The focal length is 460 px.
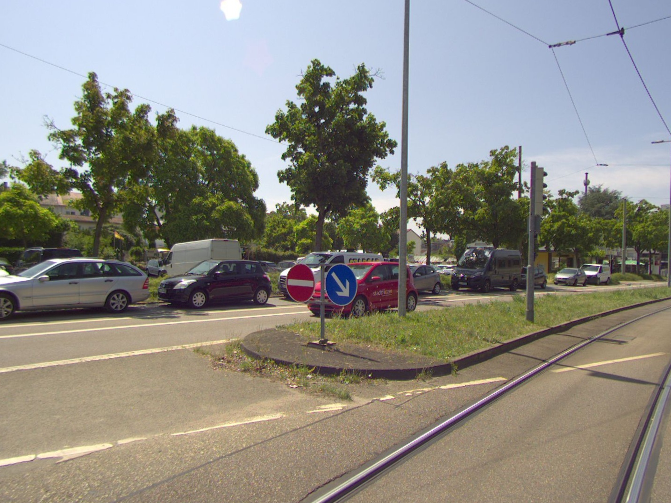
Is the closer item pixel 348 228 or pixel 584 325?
pixel 584 325

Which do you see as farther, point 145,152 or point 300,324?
point 145,152

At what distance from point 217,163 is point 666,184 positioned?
34.9 m

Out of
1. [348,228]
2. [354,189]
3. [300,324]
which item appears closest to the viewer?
[300,324]

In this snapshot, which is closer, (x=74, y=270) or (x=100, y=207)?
(x=74, y=270)

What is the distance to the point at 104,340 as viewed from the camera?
7.88 meters

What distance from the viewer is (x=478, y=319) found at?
10357 millimetres

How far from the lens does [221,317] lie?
11.6 meters

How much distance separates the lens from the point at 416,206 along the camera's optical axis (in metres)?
28.0

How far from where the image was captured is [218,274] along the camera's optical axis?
1437cm

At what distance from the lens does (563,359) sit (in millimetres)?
7684

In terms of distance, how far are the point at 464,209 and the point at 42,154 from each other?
2813 centimetres

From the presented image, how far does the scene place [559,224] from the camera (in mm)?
47563

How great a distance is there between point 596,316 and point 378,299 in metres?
6.67

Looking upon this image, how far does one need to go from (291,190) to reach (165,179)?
2009cm

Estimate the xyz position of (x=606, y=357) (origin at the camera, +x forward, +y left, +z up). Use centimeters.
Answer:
(792, -451, -172)

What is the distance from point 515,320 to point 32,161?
42.8 ft

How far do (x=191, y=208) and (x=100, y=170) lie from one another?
2392cm

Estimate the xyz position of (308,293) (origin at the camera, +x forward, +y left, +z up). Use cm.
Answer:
(707, 42, -62)

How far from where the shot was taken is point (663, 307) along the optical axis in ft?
59.7

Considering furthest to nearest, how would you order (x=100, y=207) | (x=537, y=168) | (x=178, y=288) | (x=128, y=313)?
(x=100, y=207) > (x=178, y=288) > (x=128, y=313) > (x=537, y=168)

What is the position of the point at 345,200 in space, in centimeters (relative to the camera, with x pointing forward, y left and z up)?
(2393, -47, 254)

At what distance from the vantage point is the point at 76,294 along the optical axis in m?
11.4
